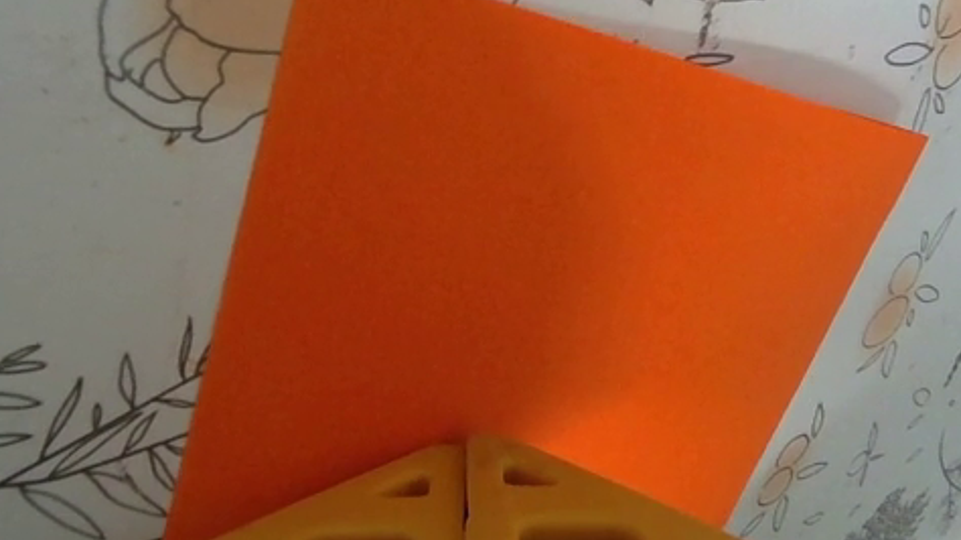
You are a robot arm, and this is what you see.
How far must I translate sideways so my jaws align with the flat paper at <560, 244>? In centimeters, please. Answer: 1.0 centimetres to the right
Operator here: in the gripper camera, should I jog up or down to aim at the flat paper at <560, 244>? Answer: Up
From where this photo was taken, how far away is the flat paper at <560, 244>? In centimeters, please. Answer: 8.5 centimetres
